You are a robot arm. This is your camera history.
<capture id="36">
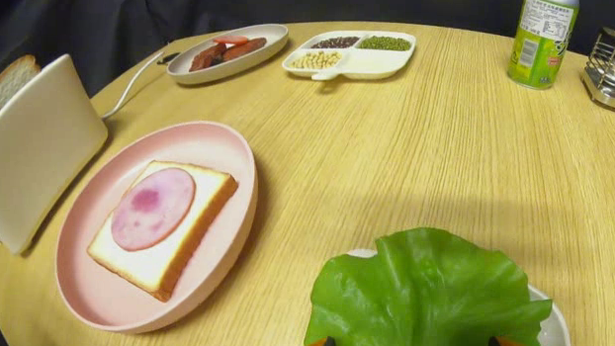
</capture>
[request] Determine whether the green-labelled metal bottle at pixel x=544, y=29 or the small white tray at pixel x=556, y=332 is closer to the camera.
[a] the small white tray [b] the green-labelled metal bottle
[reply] a
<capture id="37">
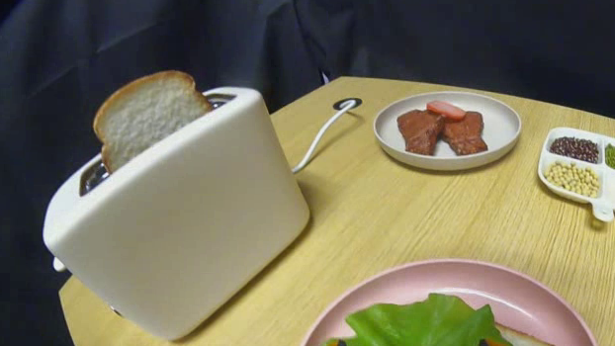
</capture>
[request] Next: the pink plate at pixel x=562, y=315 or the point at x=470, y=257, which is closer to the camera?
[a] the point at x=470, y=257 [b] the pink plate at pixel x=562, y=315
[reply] b
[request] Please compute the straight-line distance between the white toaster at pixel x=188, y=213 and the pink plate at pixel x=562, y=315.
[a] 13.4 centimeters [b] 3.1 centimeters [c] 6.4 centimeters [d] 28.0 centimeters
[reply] d
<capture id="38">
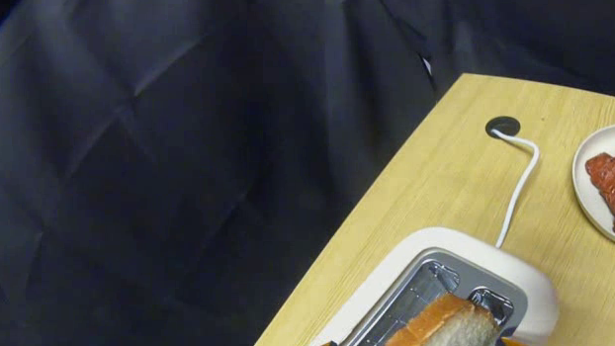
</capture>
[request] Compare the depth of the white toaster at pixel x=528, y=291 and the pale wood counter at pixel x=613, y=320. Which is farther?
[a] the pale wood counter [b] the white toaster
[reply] a
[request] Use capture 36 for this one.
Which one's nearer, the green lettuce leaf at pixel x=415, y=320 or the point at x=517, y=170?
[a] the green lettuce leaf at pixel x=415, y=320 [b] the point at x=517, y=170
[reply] a
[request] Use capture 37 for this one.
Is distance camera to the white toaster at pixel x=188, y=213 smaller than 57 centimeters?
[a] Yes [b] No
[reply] a
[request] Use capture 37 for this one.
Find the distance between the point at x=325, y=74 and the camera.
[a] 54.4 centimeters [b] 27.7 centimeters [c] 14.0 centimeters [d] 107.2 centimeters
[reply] d
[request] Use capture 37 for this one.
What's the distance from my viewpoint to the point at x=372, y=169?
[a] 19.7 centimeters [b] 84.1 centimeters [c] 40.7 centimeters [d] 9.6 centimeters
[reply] c
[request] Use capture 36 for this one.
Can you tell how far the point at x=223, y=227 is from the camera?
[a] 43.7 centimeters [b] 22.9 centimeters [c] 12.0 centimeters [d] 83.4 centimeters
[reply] b
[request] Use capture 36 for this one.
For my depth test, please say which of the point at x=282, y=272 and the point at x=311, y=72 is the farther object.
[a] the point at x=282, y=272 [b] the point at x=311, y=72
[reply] b
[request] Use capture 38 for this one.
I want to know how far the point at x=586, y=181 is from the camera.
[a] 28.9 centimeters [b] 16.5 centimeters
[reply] a
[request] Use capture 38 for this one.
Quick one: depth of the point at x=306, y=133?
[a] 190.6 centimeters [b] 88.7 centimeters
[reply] b
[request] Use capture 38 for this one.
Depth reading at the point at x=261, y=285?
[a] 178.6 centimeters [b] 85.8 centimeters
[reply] b
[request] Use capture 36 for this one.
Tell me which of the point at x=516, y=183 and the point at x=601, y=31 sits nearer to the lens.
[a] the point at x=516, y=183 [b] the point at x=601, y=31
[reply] a
